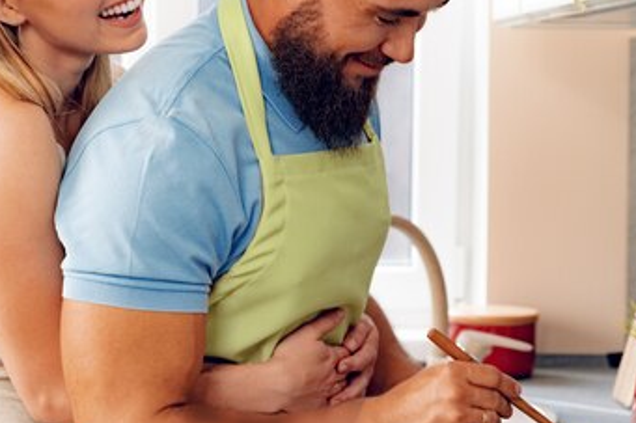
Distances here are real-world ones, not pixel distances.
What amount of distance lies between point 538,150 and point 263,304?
150cm

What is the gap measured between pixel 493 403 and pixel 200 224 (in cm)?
35

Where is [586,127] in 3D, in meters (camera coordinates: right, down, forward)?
(0.51, -0.16, 2.98)

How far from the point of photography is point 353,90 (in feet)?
5.17

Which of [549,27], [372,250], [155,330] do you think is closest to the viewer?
[155,330]

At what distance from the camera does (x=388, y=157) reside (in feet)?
10.3

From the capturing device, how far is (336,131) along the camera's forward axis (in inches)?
62.4

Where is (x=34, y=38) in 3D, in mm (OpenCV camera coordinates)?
(-326, -199, 1799)

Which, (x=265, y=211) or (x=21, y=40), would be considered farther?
(x=21, y=40)

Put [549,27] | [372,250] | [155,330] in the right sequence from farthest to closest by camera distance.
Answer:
[549,27] > [372,250] > [155,330]

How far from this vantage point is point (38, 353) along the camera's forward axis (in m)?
1.62

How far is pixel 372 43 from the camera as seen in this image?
1.54 metres

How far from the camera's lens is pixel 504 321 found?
111 inches

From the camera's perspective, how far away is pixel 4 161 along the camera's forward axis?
5.30 ft

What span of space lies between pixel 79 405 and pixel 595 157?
1726 millimetres

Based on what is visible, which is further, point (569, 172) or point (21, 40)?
point (569, 172)

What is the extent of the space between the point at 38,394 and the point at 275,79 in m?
0.41

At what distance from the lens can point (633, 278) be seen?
296 cm

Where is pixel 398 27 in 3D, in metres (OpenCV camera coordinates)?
(0.08, -0.18, 1.55)

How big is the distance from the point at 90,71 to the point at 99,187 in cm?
47

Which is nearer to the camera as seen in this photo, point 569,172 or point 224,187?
point 224,187

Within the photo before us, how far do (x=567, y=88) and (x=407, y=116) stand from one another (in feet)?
1.12

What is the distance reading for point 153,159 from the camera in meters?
1.44
